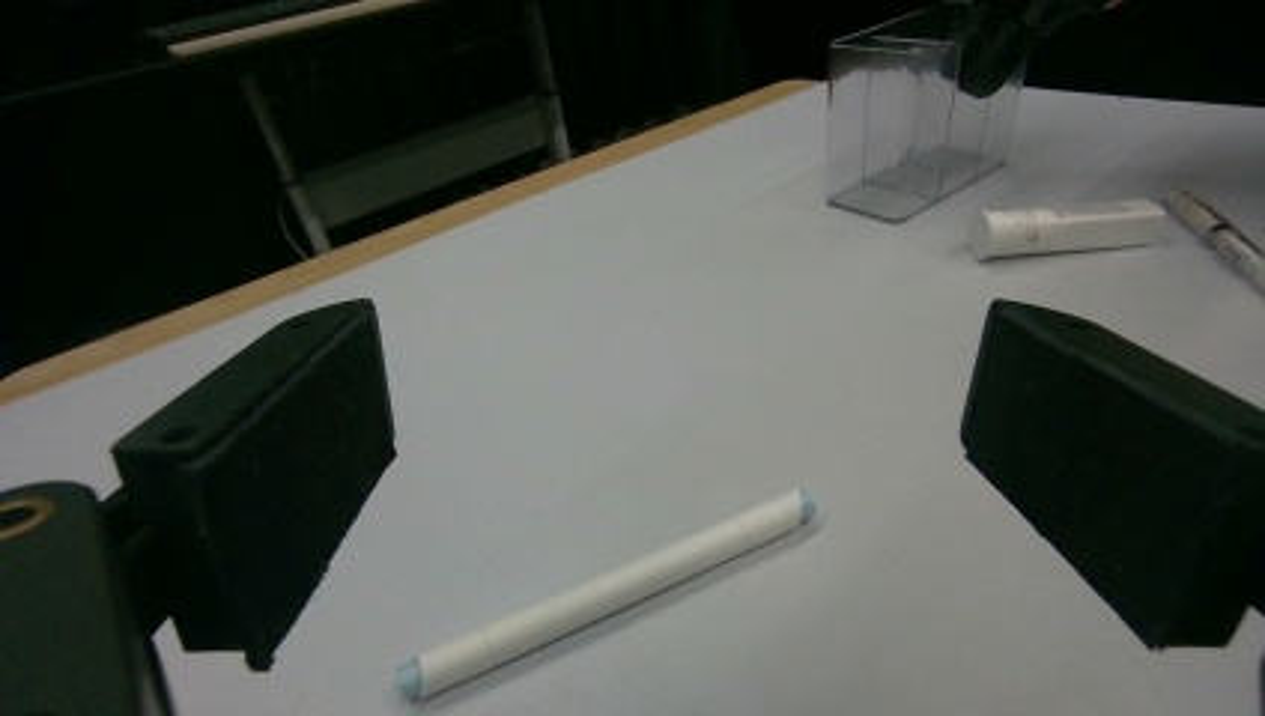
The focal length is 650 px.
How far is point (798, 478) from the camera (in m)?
0.251
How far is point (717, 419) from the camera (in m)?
0.285
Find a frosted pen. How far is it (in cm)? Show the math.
Location: (514, 633)
Opposite edges: (402, 686), (813, 503)
Apparent size = √((813 − 402)² + (686 − 503)²) = 450 px
Physical size ≈ 14.6 cm
Distance from the camera = focal length × physical size ÷ apparent size = 650 × 14.6 ÷ 450 = 21.1 cm
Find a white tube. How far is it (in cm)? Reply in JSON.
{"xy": [1114, 225], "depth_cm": 33.6}
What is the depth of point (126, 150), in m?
1.535
